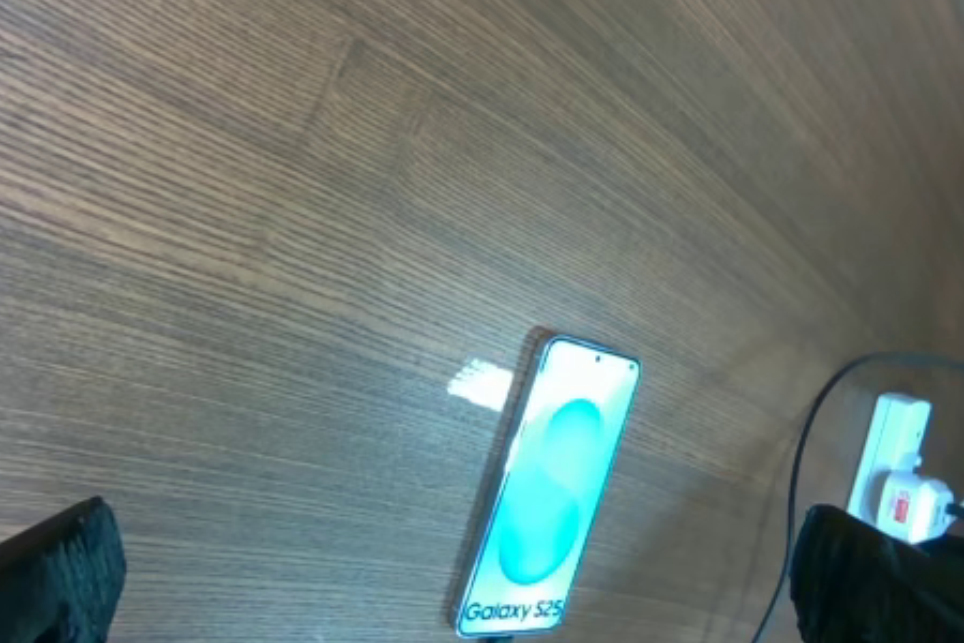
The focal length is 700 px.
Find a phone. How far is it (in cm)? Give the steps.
Position in the image: (579, 395)
Edge pixels: (502, 635), (594, 343)
Apparent size = sqrt((594 - 502)^2 + (635 - 343)^2) = 306 px
True size: about 14.7 cm
Depth = focal length * true size / apparent size = 700 * 14.7 / 306 = 33.6 cm
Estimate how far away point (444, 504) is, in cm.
30.5
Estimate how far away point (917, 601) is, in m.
0.071
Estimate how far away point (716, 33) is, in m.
0.355
